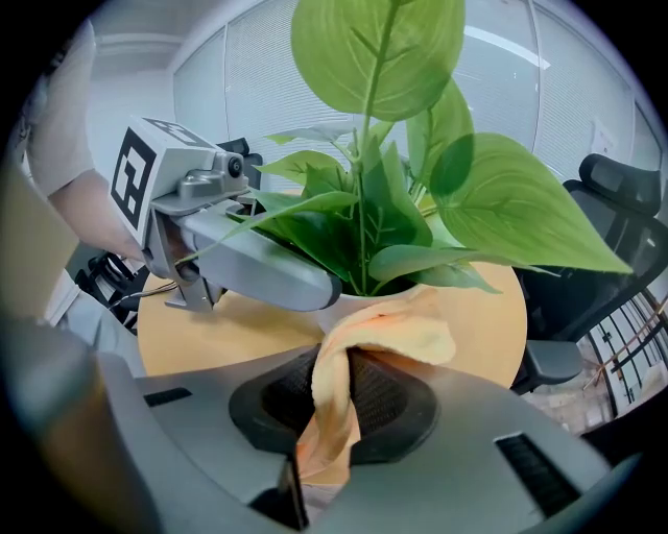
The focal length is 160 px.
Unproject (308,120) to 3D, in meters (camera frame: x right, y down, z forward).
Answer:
(-0.179, -0.945, 0.814)

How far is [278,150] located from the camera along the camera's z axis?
1.00 meters

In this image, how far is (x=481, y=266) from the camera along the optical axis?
0.29m

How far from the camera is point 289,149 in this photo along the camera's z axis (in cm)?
97.2

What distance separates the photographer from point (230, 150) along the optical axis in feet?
3.17

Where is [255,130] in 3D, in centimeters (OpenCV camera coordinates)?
(-63.6, -105.9, 94.7)

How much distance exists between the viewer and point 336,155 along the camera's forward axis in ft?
2.98

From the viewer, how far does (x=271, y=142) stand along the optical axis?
973 millimetres

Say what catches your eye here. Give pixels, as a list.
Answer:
- orange cloth [343, 386]

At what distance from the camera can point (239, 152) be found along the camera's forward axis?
38.66 inches

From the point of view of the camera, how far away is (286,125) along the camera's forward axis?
870 millimetres
